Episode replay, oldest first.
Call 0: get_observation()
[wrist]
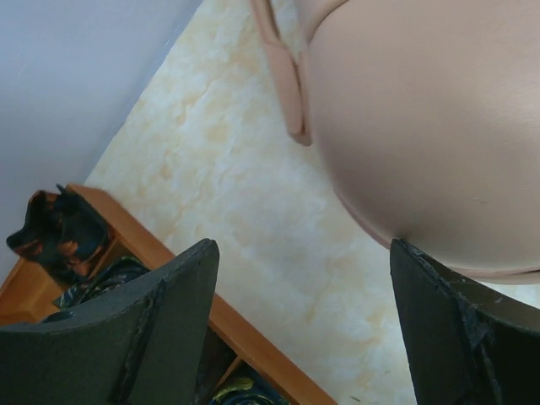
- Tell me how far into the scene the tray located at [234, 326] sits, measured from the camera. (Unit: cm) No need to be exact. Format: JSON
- {"estimate_cm": 33}
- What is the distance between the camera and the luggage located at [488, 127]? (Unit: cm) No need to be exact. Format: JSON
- {"estimate_cm": 11}
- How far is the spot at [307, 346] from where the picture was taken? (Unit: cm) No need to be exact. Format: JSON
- {"estimate_cm": 33}
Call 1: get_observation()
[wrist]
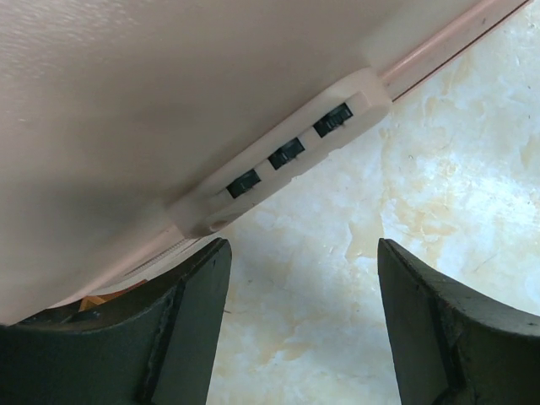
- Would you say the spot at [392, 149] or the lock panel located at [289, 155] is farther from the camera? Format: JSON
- {"estimate": "spot at [392, 149]"}
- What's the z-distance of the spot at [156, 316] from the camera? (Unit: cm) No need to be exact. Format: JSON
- {"estimate_cm": 8}
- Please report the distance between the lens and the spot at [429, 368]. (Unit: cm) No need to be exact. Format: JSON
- {"estimate_cm": 9}
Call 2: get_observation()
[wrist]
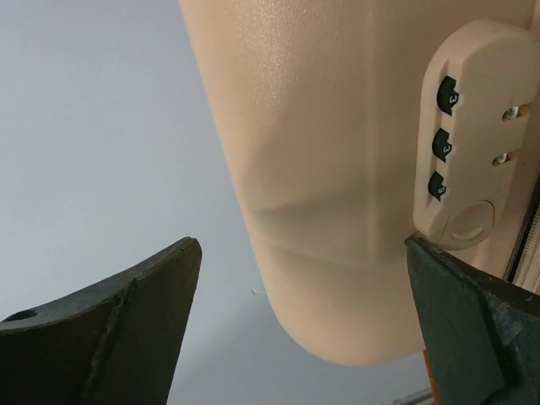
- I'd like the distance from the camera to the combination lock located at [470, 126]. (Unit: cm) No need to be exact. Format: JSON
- {"estimate_cm": 11}
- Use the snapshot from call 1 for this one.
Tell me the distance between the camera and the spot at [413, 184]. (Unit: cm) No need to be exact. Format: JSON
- {"estimate_cm": 25}
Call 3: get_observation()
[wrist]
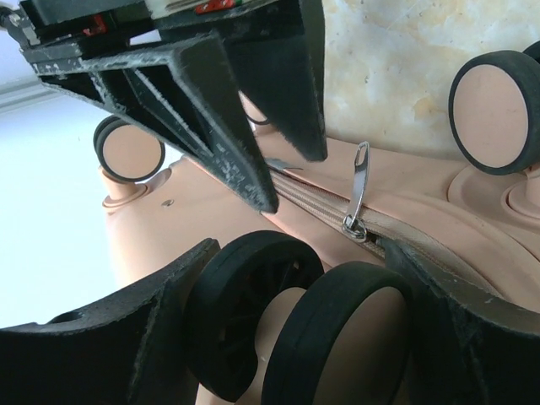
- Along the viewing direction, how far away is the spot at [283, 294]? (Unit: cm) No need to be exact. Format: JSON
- {"estimate_cm": 11}
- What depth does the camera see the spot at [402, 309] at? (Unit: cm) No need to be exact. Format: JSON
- {"estimate_cm": 9}
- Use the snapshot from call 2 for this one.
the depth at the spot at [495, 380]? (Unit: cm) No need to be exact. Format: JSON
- {"estimate_cm": 8}
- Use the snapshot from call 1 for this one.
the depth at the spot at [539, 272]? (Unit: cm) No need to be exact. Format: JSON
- {"estimate_cm": 23}
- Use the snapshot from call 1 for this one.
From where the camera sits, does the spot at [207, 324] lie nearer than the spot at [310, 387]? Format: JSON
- {"estimate": true}
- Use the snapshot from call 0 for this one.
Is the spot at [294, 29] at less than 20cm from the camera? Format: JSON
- {"estimate": false}
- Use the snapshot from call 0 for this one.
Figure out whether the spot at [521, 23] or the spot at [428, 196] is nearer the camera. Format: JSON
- {"estimate": "spot at [521, 23]"}
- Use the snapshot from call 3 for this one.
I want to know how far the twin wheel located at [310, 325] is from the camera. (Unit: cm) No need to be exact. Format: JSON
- {"estimate_cm": 8}
